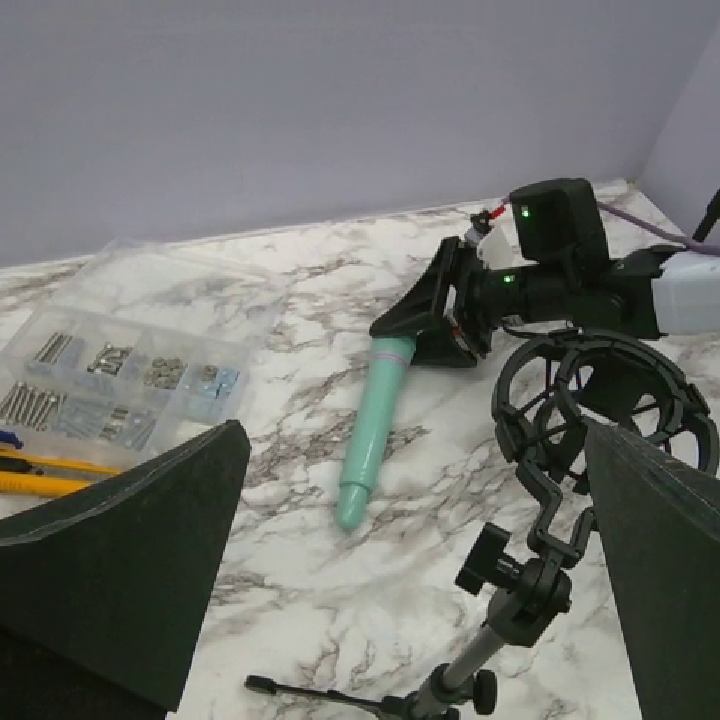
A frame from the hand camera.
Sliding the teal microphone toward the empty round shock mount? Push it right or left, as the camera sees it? right
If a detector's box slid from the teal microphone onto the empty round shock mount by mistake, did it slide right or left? right
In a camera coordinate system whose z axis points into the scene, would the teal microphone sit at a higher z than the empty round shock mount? yes
